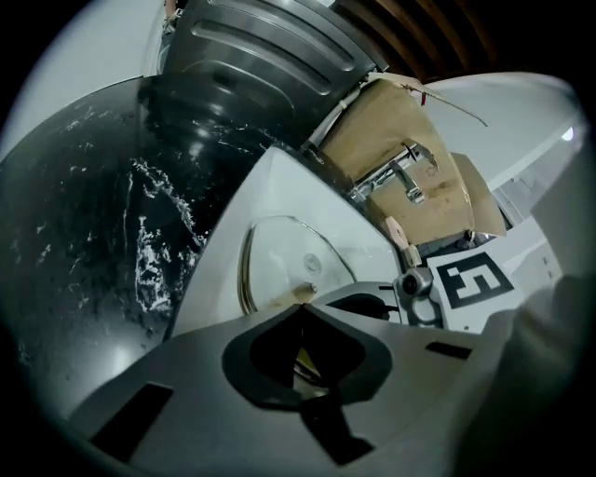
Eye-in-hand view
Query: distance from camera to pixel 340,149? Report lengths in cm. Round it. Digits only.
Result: 35
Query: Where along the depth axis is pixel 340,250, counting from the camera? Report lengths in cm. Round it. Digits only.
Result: 40
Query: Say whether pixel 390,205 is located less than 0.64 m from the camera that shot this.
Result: Yes.
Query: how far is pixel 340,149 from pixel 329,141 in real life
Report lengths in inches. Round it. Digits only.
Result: 3
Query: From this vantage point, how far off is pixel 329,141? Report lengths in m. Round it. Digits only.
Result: 0.39
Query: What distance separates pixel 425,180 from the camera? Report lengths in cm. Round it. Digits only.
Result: 28
